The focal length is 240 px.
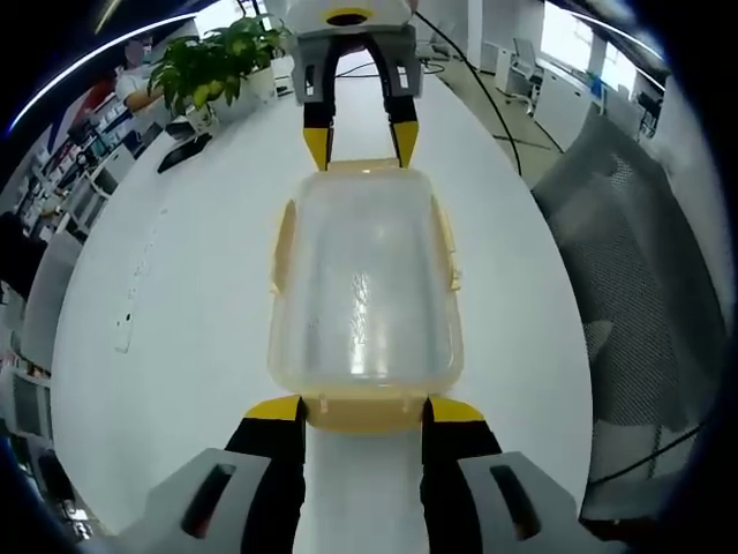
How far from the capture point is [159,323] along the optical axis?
8.88 inches

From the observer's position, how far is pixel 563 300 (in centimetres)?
19.7

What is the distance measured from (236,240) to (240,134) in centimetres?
34.0

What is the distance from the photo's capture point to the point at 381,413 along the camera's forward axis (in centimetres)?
11.3

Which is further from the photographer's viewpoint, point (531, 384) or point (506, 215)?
point (506, 215)

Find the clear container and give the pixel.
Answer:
(366, 283)

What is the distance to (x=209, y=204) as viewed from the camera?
1.010 ft

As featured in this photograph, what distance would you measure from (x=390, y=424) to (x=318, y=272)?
0.143 meters

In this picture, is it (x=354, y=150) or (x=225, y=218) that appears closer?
(x=225, y=218)

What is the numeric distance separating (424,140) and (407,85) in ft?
0.686

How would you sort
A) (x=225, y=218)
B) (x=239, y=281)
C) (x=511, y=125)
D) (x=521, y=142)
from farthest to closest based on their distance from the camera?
(x=511, y=125) → (x=521, y=142) → (x=225, y=218) → (x=239, y=281)

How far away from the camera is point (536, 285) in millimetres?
208

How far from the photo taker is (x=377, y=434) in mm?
167

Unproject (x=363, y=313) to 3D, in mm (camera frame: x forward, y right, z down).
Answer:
(204, -1, 23)

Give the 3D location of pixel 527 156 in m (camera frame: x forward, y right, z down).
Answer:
(1.542, 1.405, -1.124)

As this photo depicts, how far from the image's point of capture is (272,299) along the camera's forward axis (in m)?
0.225

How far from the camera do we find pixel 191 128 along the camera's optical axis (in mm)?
461

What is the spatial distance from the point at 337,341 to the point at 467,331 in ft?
0.367
